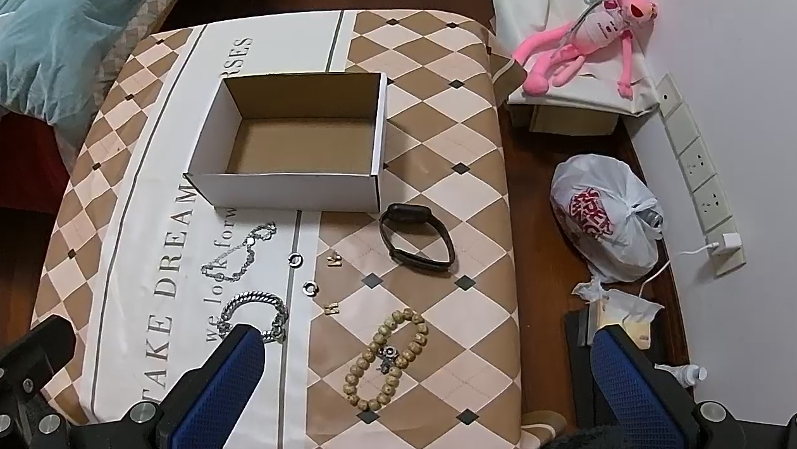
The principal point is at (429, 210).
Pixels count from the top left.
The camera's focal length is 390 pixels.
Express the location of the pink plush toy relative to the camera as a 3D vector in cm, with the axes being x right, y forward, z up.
(42.4, 74.2, 45.6)
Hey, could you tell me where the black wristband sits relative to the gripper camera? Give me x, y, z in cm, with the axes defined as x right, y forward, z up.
(-1.8, 35.0, 0.1)
